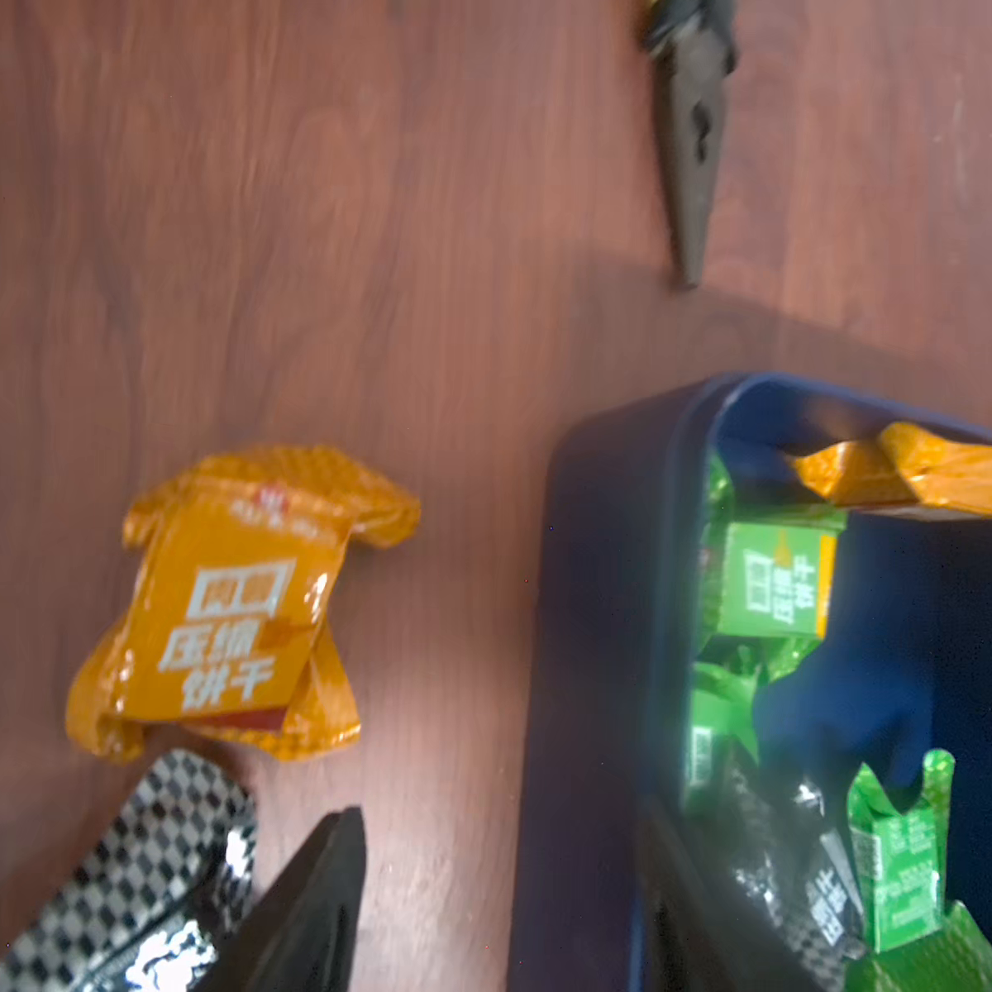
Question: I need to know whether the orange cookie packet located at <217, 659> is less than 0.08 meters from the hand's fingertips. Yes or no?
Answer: yes

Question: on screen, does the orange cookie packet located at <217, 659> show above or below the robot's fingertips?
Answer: above

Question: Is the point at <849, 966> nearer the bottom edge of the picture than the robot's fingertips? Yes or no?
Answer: yes

